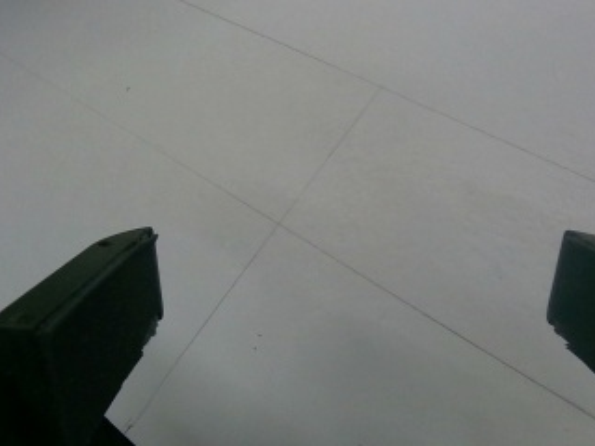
> Does pixel [136, 91] or pixel [447, 262] sit farther from the camera?
Pixel [136, 91].
> What depth would a depth sensor at the camera report for pixel [216, 393]?
16.8 cm.
> Give the depth of pixel [121, 404] relative to the camera.
17.3 cm.
